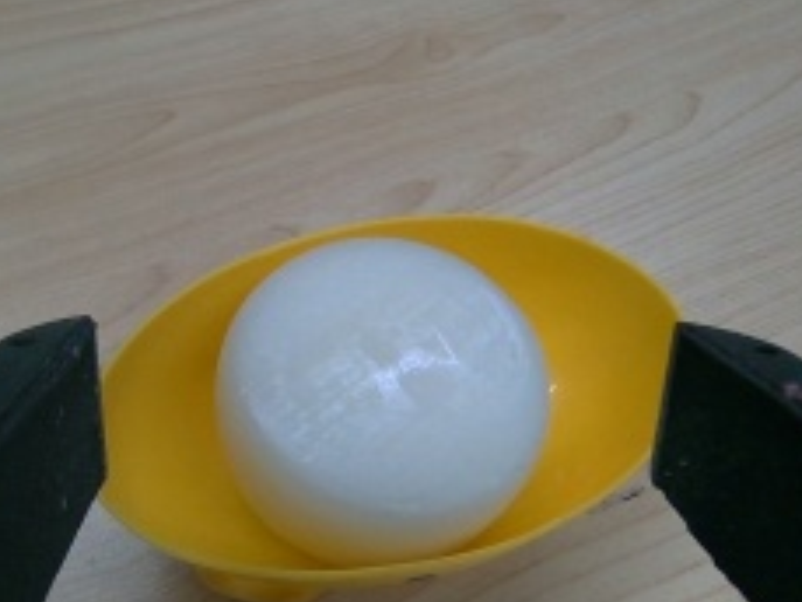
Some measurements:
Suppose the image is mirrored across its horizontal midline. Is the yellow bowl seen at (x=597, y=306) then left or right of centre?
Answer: Right.
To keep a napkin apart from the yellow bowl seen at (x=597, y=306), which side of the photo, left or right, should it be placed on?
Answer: Left.
